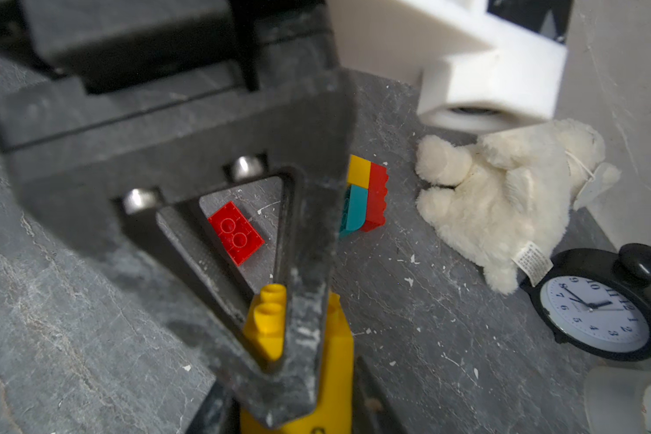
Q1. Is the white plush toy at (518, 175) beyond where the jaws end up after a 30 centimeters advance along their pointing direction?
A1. nope

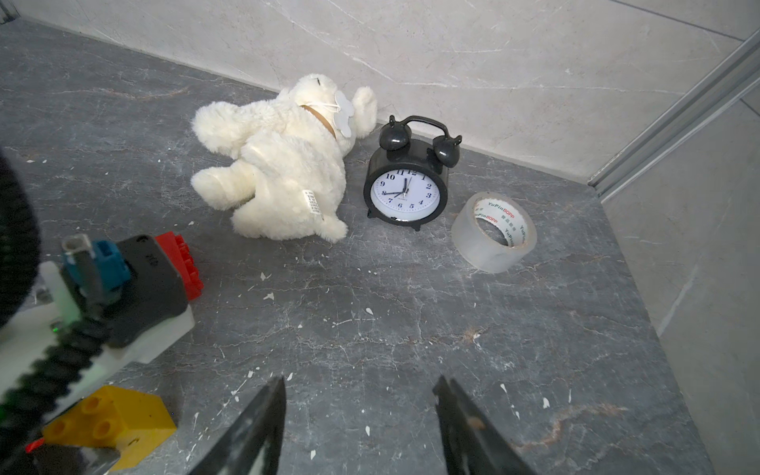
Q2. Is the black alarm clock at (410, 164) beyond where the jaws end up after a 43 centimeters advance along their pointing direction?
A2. nope

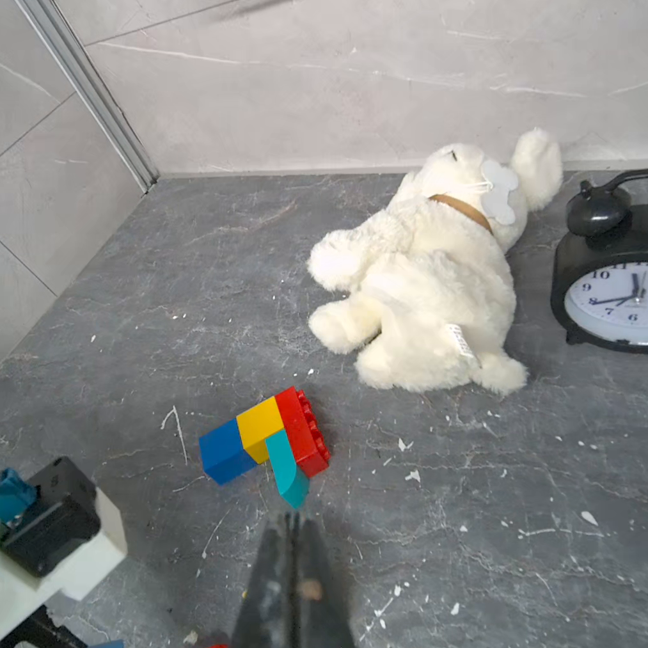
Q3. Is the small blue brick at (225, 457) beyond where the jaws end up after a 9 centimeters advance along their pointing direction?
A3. yep

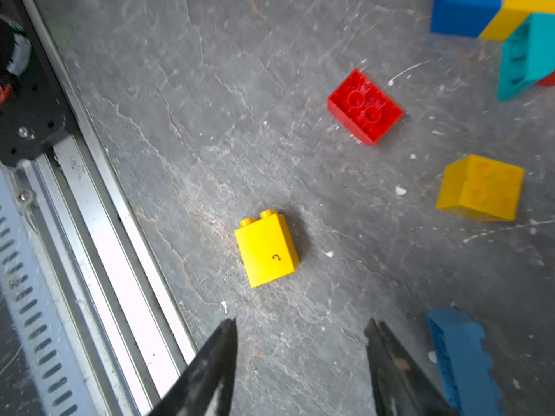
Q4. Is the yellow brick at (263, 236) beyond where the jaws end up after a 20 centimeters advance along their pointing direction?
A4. nope

